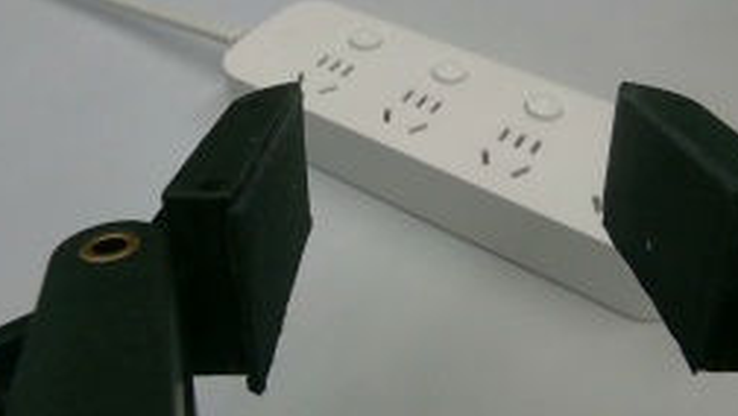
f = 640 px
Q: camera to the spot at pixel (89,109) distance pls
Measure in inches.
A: 11.9 in.
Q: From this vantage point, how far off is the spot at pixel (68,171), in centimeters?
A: 27.6 cm.
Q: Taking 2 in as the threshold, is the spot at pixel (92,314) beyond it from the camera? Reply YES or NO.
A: YES.
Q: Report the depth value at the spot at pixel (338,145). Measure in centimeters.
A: 25.1 cm.
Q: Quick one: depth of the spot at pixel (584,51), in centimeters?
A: 31.7 cm.
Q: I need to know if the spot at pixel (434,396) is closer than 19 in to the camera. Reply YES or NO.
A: YES.
